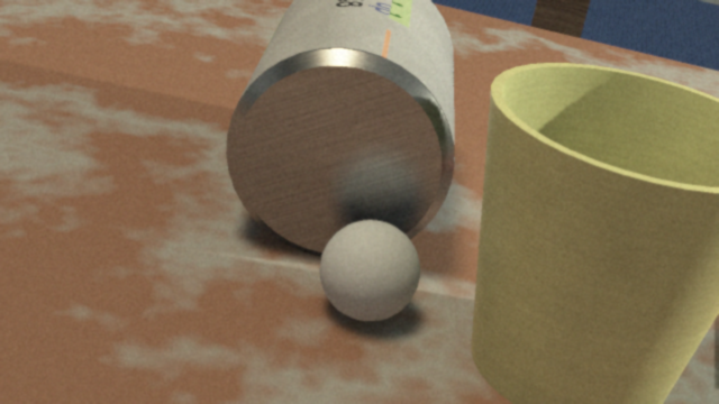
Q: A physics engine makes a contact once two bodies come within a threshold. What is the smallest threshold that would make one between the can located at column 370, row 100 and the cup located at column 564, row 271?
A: 2cm.
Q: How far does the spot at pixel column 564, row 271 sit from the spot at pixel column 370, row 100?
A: 9cm.
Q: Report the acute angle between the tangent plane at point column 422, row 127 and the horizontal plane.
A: 90°.
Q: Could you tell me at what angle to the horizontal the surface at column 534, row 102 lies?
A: 81°.
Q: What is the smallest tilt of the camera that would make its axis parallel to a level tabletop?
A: 27°.
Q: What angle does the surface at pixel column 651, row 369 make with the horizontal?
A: 81°.
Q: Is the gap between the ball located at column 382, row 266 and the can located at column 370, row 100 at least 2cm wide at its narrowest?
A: No.
